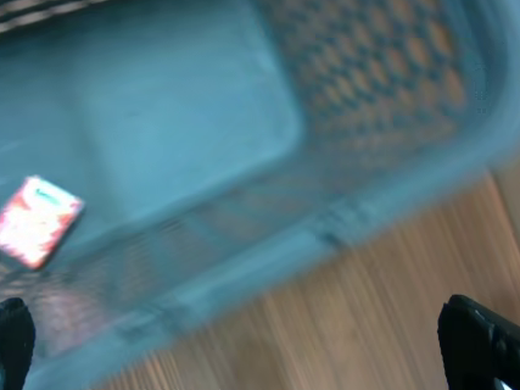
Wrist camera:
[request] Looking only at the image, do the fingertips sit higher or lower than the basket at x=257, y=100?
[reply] Lower.
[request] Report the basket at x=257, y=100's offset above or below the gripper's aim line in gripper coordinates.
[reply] Down by 4.5 cm.
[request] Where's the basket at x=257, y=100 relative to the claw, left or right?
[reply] Right.
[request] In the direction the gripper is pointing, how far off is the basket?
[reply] 37.1 cm.
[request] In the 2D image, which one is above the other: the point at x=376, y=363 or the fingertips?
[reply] The fingertips.
